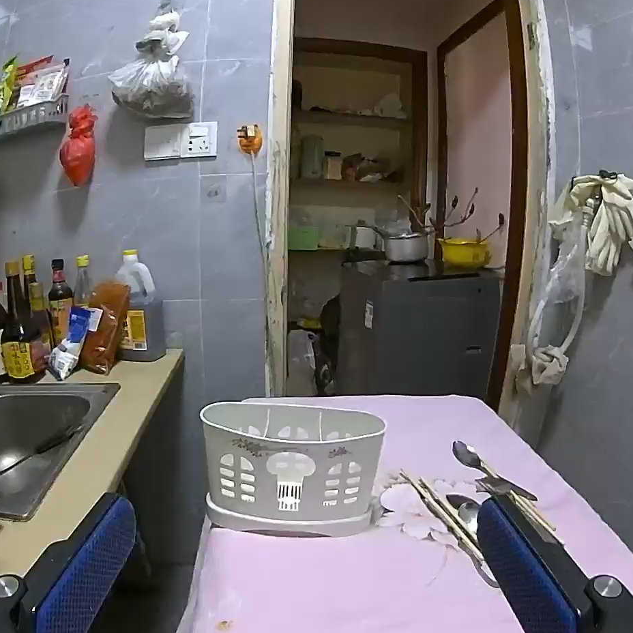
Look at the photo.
The side of the image the bag @ <80, 151> must move toward to reach the white slotted utensil caddy @ <284, 468> is the right.
In distance from the camera, the bag @ <80, 151> compared with the white slotted utensil caddy @ <284, 468> is farther.
Sliding the white slotted utensil caddy @ <284, 468> over to the bag @ <80, 151> would move it in the image in this vertical direction: up.
